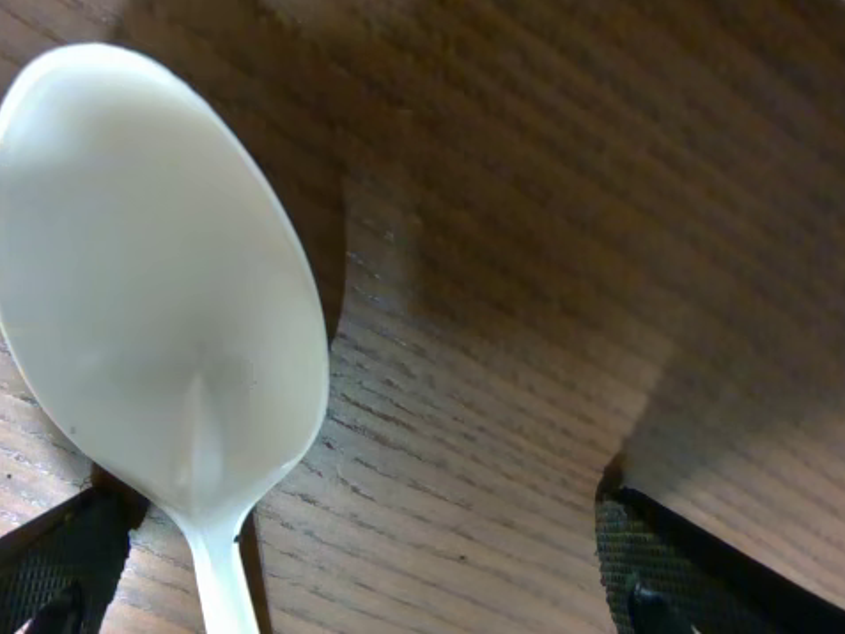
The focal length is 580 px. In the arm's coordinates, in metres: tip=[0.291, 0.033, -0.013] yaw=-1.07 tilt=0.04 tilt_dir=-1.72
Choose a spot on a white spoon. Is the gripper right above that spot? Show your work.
White spoon: pixel (151, 286)
Spot straight below the gripper: (348, 512)
Gap right in the image ≈ -0.024 m
Gap up in the image ≈ 0.045 m
Image right, in the arm's axes = (cos(yaw), sin(yaw)) = (cos(-1.07), sin(-1.07)) = (0.480, -0.877)
Image up, in the arm's axes = (-sin(yaw), cos(yaw)) = (0.877, 0.480)
Move = gap right × image right + gap up × image up = -0.024 × (0.480, -0.877) + 0.045 × (0.877, 0.480) = (0.028, 0.043) m
New position = tip + move = (0.291, 0.033) + (0.028, 0.043) = (0.319, 0.076) m
Length of the move = √(0.028² + 0.043²) = 0.051 m
Lined up (within 0.02 m)? 0.051 ≥ 0.02, so no
